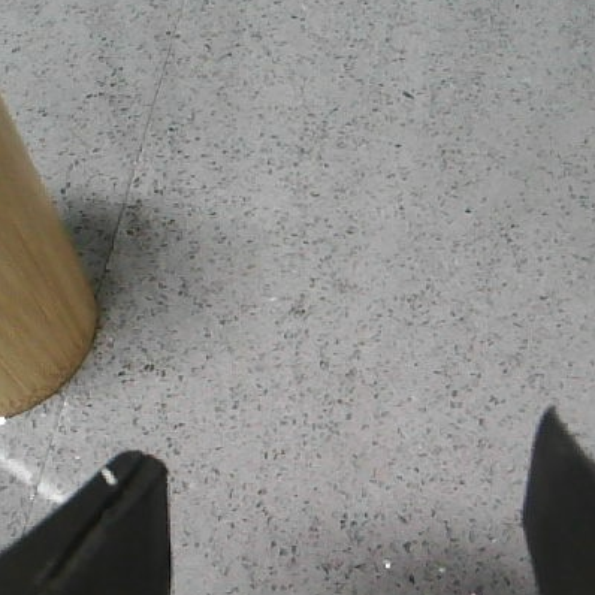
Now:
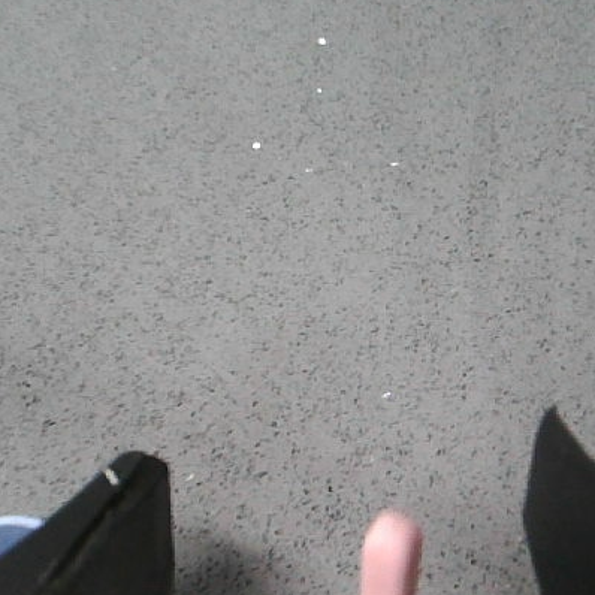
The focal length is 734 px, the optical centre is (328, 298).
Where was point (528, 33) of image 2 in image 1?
out of view
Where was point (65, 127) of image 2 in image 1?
out of view
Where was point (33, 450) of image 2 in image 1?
out of view
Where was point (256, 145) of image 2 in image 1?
out of view
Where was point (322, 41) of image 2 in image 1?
out of view
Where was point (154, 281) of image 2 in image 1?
out of view
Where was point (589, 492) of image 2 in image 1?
on the gripper
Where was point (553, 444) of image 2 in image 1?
on the gripper
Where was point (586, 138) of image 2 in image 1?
out of view
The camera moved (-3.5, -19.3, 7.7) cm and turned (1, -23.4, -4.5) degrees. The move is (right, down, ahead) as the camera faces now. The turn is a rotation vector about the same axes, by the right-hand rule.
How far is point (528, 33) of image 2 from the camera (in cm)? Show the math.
In image 1: out of view, so can't triangulate
Depth by eye ≈ 45.5 cm
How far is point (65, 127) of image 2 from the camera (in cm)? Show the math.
In image 1: out of view, so can't triangulate
Depth by eye ≈ 53.5 cm
